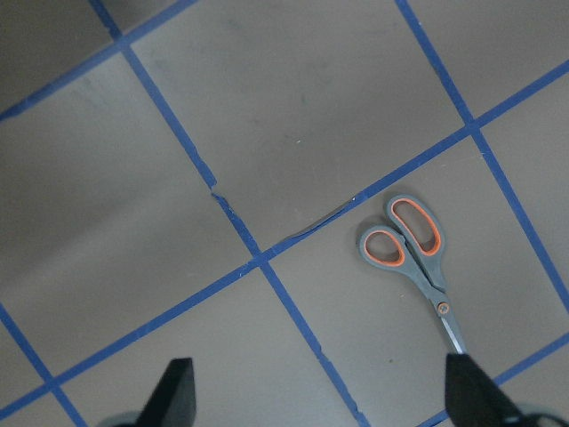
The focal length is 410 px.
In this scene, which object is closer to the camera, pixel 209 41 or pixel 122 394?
pixel 209 41

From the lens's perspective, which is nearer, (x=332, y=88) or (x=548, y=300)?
(x=332, y=88)

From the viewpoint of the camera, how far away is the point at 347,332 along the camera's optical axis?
1.347ft

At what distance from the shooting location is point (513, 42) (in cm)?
38.9

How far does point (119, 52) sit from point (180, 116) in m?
0.08

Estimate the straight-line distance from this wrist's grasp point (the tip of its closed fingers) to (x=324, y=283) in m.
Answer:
0.25

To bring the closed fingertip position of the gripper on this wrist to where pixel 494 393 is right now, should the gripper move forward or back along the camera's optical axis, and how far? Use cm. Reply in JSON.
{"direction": "back", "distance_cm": 4.5}

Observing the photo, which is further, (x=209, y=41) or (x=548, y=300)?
(x=548, y=300)

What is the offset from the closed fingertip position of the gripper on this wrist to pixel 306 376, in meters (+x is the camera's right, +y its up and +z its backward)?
(0.008, -0.104, -0.253)

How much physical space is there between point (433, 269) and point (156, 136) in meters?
0.29

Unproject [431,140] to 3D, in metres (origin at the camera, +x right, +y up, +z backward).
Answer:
(0.140, 0.071, -0.395)

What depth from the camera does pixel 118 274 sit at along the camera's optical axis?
0.40 m

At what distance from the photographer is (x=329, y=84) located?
387 millimetres

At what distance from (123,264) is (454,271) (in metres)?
0.32

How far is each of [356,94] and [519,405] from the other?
14.13 inches

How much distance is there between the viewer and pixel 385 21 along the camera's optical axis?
38.4cm

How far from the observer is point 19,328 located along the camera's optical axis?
399 mm

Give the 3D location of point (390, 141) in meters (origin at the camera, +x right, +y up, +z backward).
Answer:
(0.100, 0.070, -0.394)

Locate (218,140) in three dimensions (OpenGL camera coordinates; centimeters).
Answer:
(-6.3, 7.0, -38.9)

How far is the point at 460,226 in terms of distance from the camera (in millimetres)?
404

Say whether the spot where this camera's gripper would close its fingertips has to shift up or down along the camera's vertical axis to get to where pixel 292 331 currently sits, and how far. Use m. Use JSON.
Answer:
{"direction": "down", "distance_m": 0.057}

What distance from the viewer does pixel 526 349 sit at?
418mm

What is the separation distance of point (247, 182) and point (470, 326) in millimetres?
265

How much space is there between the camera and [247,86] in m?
0.39

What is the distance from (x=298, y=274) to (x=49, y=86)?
291 millimetres
